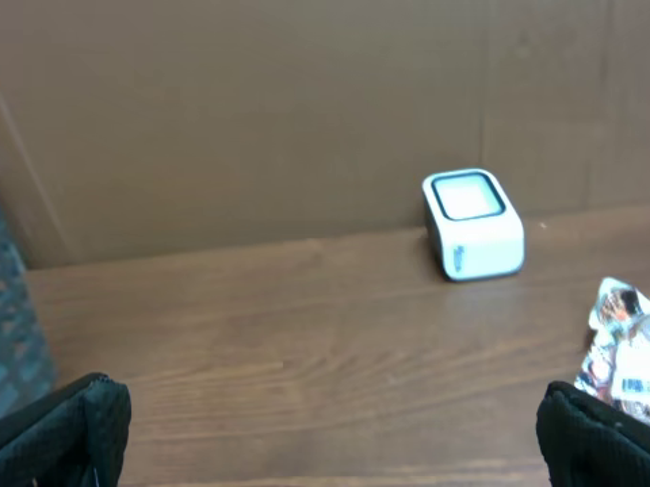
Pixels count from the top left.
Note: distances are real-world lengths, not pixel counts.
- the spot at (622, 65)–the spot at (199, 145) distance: 0.547m
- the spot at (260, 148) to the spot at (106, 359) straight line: 0.326m
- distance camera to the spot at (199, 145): 0.614m
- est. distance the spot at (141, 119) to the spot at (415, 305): 0.440m
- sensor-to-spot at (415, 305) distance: 0.470m
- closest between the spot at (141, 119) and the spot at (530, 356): the spot at (530, 356)
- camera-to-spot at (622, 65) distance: 0.524m
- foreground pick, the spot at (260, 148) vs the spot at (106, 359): the spot at (106, 359)
